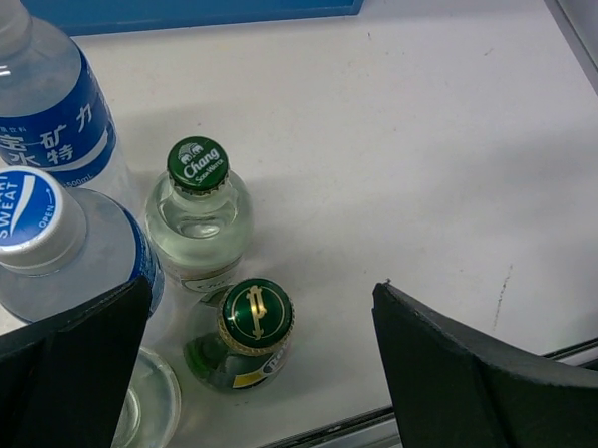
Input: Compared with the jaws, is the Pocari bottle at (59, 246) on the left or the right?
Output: left
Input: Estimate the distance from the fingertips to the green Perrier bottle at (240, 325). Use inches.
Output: approx. 0.7 in
